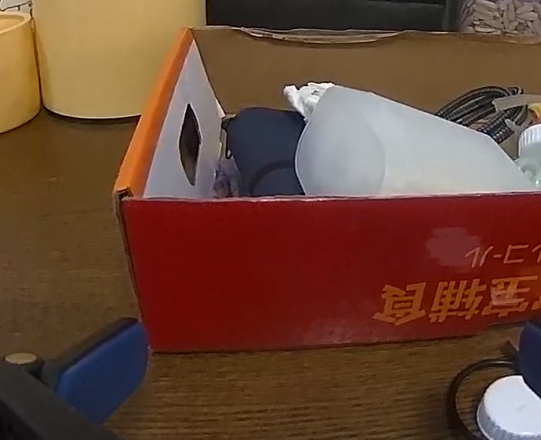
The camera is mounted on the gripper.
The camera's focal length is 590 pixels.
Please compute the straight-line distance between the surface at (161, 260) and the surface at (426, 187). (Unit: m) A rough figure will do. Approx. 0.09 m
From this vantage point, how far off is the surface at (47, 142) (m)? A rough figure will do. Approx. 0.39 m
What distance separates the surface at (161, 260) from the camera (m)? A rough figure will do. Approx. 0.19 m
